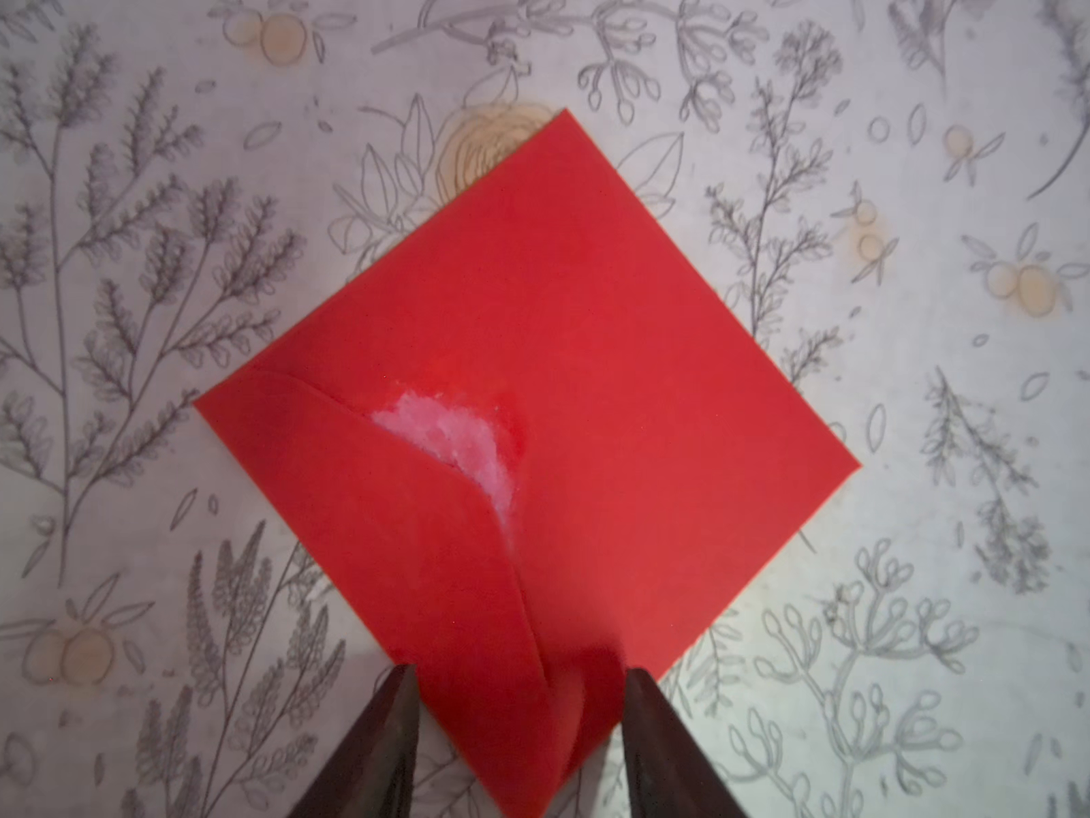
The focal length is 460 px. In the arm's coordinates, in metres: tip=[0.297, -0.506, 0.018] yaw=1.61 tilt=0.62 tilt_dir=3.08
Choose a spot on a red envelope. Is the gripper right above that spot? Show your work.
Red envelope: pixel (601, 339)
Spot straight below the gripper: (532, 683)
Gap right in the image ≈ 0.015 m
Gap up in the image ≈ 0.068 m
Image right, in the arm's axes = (cos(yaw), sin(yaw)) = (cos(1.61), sin(1.61)) = (-0.039, 0.999)
Image up, in the arm's axes = (-sin(yaw), cos(yaw)) = (-0.999, -0.039)
Move = gap right · image right + gap up · image up = 0.015 · (-0.039, 0.999) + 0.068 · (-0.999, -0.039) = (-0.069, 0.012) m
Goal = tip + move = (0.297, -0.506) + (-0.069, 0.012) = (0.228, -0.494) m
Length of the move = √((-0.069)² + 0.012²) = 0.070 m
Lined up (within 0.02 m)? 0.070 ≥ 0.02, so no
